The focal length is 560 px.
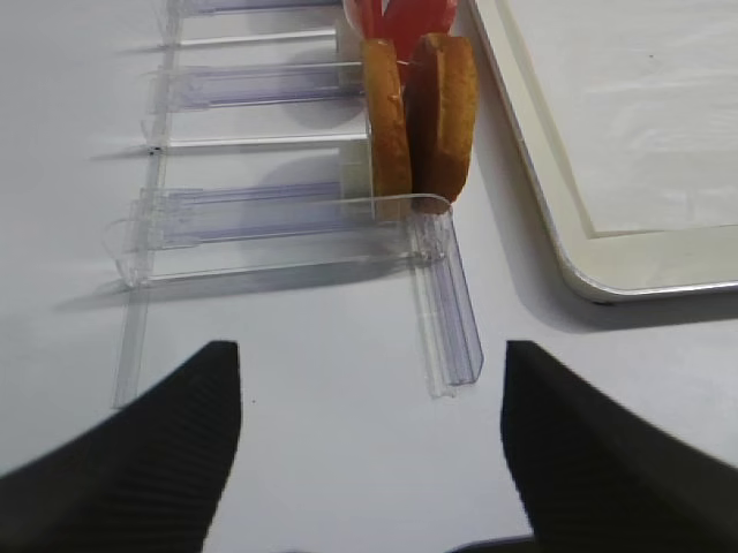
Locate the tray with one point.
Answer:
(542, 173)

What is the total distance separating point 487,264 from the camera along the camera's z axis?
0.328 metres

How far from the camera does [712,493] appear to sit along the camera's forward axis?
0.207 ft

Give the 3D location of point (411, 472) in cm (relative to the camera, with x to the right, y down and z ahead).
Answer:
(1.9, 10.4, 26.4)

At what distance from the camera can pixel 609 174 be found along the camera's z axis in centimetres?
36.2

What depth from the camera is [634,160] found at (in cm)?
36.9

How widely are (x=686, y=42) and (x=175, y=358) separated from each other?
1.406 feet

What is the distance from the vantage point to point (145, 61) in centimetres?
42.7

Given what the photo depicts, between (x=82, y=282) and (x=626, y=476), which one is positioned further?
(x=82, y=282)

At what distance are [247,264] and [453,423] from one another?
0.476 ft

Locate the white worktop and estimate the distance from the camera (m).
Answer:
(288,346), 0.299 m

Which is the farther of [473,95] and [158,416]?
[473,95]

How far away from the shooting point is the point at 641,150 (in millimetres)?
374

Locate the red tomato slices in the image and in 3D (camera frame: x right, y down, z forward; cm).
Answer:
(398,17), at (1.9, -15.4, 37.5)

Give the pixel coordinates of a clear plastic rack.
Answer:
[444, 312]

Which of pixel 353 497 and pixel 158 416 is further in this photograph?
pixel 353 497

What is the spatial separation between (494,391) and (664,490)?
0.228 m

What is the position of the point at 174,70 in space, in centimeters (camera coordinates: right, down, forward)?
(-14.5, -13.3, 42.1)

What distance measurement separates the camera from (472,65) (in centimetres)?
27.7

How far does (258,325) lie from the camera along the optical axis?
306mm

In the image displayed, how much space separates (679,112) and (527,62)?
11.0 centimetres
